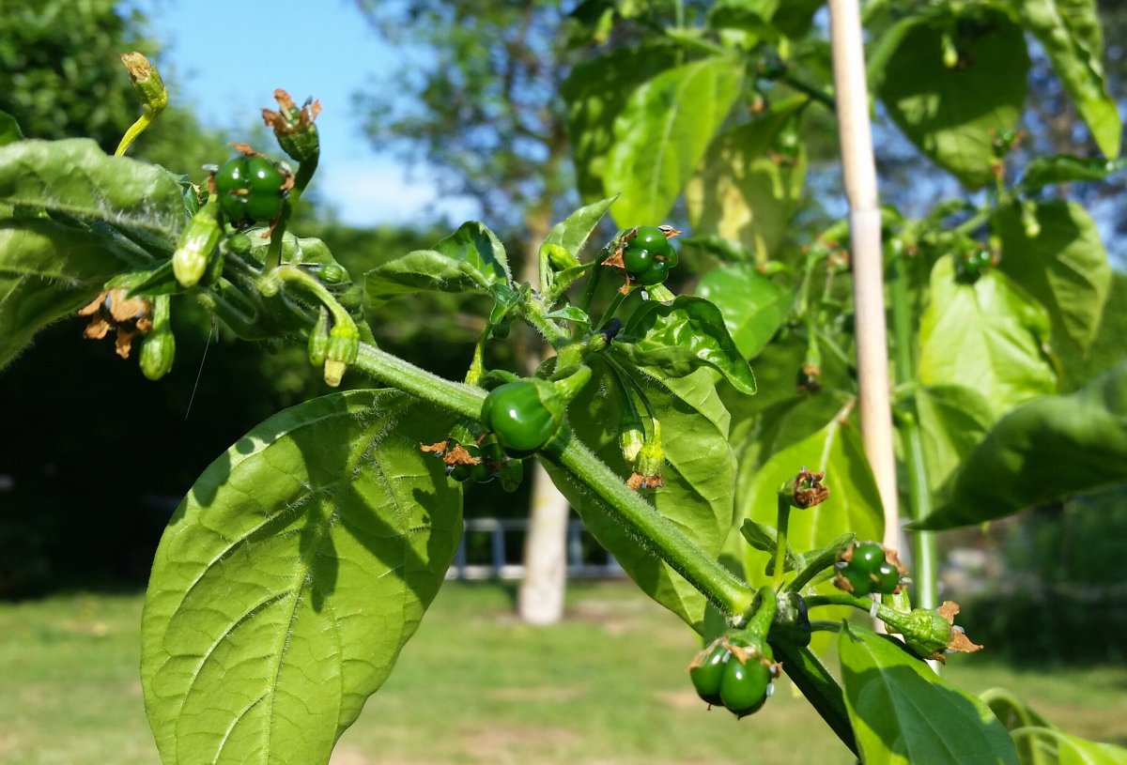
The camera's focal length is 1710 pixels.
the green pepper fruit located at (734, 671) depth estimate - 11.4 inches.
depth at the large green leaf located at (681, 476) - 13.7 inches.
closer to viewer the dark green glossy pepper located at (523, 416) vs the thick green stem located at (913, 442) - The dark green glossy pepper.
